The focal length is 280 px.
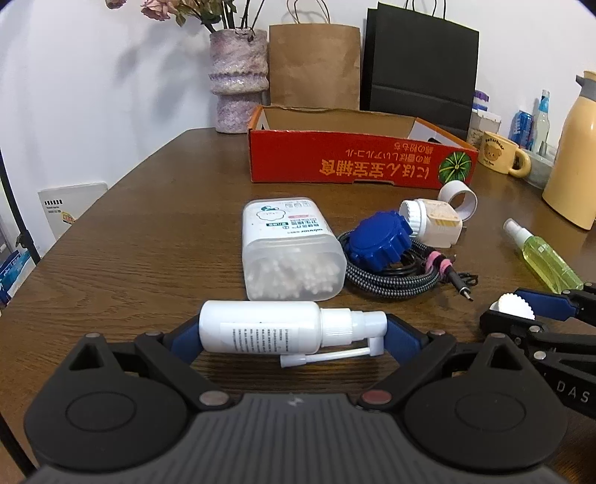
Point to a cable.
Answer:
(395, 275)

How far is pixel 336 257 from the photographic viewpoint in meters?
0.173

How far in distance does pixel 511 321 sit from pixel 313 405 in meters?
0.154

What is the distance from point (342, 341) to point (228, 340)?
53 millimetres

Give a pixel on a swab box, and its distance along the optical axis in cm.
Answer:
(290,249), 17.2 cm

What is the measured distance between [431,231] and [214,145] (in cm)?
43.2

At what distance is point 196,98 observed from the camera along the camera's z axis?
61.8 centimetres

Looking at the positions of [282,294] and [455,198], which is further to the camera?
[455,198]

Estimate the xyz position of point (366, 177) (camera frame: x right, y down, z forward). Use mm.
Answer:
(92, -93, 352)

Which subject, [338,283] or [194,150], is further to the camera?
[194,150]

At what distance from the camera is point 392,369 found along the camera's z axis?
148 mm

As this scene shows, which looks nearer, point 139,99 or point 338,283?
point 338,283

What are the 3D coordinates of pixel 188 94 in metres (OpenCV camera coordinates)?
(-0.284, -0.405, 0.610)

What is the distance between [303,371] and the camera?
148mm

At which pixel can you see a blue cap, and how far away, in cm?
[378, 238], 19.7 cm

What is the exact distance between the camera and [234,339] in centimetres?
11.9

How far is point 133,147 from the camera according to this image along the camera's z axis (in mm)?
691

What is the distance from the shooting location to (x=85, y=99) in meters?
0.576

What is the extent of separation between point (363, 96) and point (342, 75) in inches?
2.73

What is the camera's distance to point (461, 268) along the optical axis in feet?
0.739

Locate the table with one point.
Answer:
[149,242]

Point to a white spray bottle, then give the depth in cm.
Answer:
[260,331], 12.0 cm
